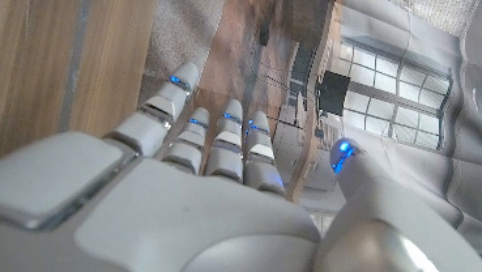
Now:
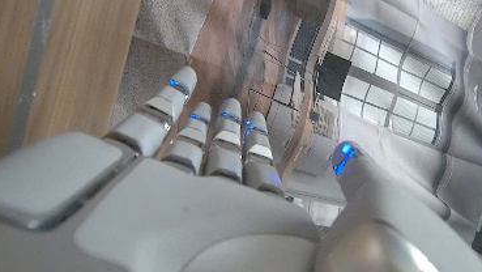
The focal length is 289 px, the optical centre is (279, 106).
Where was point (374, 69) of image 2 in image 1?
[372, 83]
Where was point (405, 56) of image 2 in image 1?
[401, 67]
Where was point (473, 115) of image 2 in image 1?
[474, 117]
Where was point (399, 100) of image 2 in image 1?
[399, 109]
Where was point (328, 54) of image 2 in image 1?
[327, 72]
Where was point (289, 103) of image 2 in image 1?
[294, 123]
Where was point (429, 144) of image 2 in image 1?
[434, 150]
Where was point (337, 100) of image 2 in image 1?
[340, 115]
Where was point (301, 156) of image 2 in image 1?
[309, 173]
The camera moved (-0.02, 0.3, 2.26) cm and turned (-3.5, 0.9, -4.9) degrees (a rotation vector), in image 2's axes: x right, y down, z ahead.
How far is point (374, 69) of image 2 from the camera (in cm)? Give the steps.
In image 1: (372, 83)
Lens distortion: small
Corrected for the turn = (372, 83) rotated by (3.5, -0.9, 4.9) degrees = (370, 73)
Disparity in x = 370 - 374 = -4 px, too small to triangulate
Estimated depth ≈ 57.5 cm
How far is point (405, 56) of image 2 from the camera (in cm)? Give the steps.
In image 1: (401, 67)
Lens distortion: small
Corrected for the turn = (401, 67) rotated by (3.5, -0.9, 4.9) degrees = (400, 60)
Disparity in x = 400 - 405 = -5 px, too small to triangulate
Estimated depth ≈ 59.0 cm
